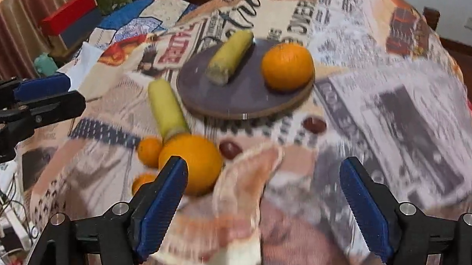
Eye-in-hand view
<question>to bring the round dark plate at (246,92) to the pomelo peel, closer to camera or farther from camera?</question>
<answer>closer</answer>
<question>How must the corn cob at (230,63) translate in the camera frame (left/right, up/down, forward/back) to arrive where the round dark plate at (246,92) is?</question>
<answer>0.024 meters to the right, 0.041 meters down and 0.009 meters back</answer>
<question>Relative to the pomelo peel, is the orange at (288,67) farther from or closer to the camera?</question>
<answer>farther</answer>
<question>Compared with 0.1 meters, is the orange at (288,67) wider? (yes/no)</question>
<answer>no</answer>
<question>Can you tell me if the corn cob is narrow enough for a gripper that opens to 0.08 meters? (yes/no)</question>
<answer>yes</answer>
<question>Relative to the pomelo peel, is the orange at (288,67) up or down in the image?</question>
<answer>up</answer>
